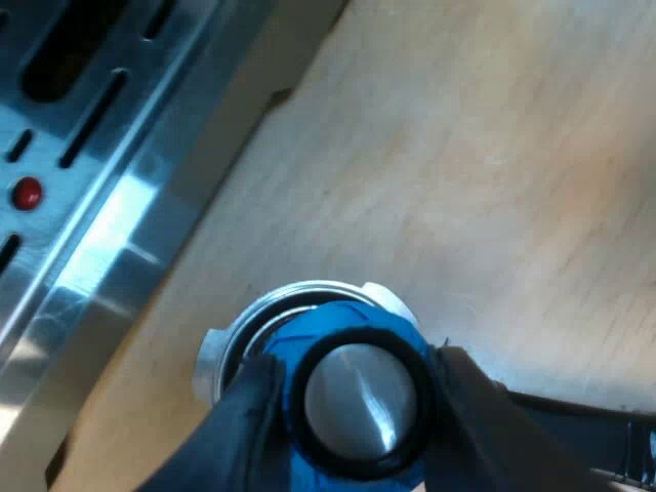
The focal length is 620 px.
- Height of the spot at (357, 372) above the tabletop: 5 inches.
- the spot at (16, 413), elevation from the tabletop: 2 inches.
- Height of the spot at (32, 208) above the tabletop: 2 inches.
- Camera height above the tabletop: 9 inches.
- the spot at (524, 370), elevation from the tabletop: 0 inches.
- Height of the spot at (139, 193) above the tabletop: 2 inches.
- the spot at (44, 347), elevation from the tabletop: 2 inches.
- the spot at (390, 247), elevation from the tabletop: 0 inches.
